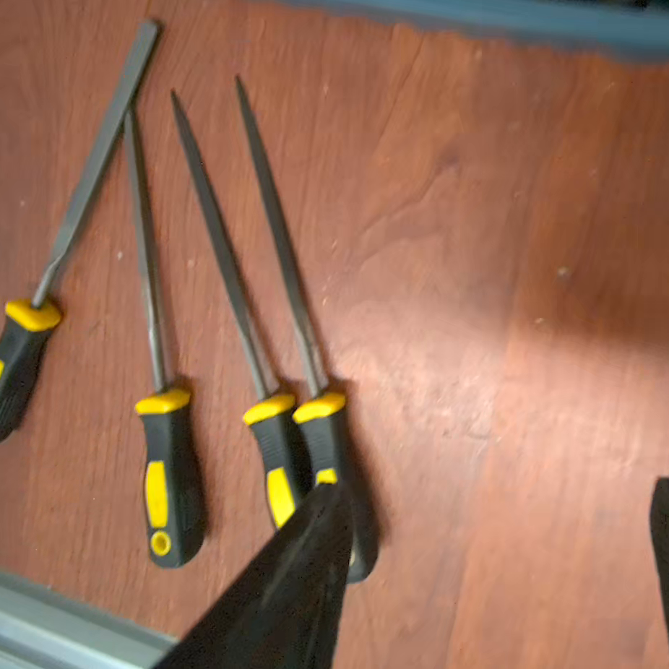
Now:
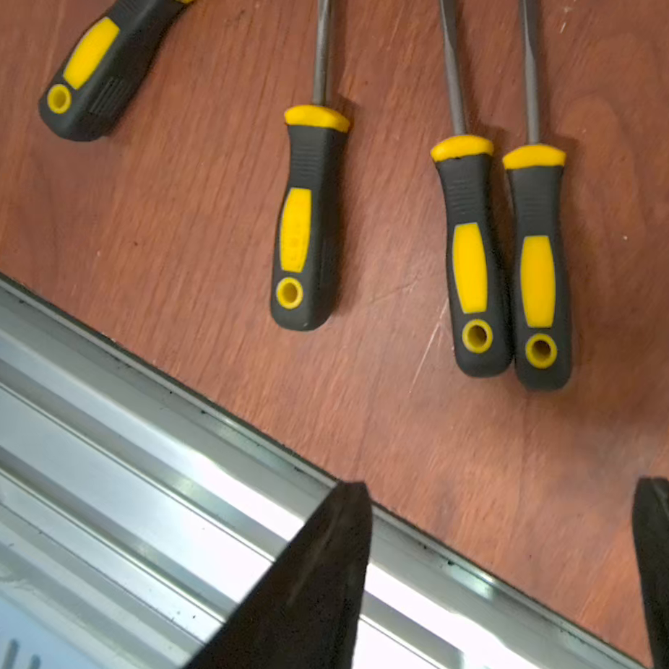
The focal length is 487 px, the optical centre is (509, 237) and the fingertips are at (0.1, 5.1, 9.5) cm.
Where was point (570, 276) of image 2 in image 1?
[368, 482]
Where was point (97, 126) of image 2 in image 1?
[2, 432]
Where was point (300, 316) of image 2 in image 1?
[172, 558]
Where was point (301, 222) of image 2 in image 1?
[160, 488]
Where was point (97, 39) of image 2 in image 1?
out of view
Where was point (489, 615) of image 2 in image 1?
out of view
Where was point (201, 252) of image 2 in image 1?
[103, 506]
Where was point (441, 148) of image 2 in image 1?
[250, 414]
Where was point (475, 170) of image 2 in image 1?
[276, 426]
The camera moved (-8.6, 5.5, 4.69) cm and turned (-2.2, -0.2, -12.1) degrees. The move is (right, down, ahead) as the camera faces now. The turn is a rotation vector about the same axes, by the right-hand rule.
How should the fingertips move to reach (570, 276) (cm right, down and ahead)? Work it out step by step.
Match in image 1: (368, 482)
Lens distortion: small
Corrected for the turn = (368, 482) rotated by (2.2, 0.2, 12.1) degrees = (327, 425)
Shift in x = 327 − 570 = -243 px
Pixels from centre = 327 − 509 = -182 px
Depth = (focal length × move right − pixels from centre × move ahead) / shift = (487 × (-8.6) − (-182) × 4.69) / (-243) = (-4188.2 − (-853.58)) / (-243) = -3334.62 / (-243) = 13.7 cm
Right of the camera = (x − centre x) × depth / focal length = (570 − 509) × 13.7 / 487 = 1.7 cm
Down from the camera = (y − centre y) × depth / focal length = (276 − 237) × 13.7 / 487 = 1.1 cm
From the fingertips = (right, down, depth) − fingertips = (1.7, 1.1, 13.7) − (0.1, 5.1, 9.5) = (1.6, -4.0, 4.2) cm
Between the fingers? no
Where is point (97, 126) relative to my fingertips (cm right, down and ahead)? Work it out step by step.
Match in image 1: (2, 432)
Lens distortion: small, but non-square pixels can throw off triangulation
Depth by eye ≈ 15.5 cm
Right of the camera ≈ -13.2 cm
Down from the camera ≈ -3.3 cm
From the fingertips = (right, down, depth) − fingertips = (-13.2, -3.3, 15.5) − (0.1, 5.1, 9.5) = (-13.3, -8.4, 6.0) cm
Between the fingers? no
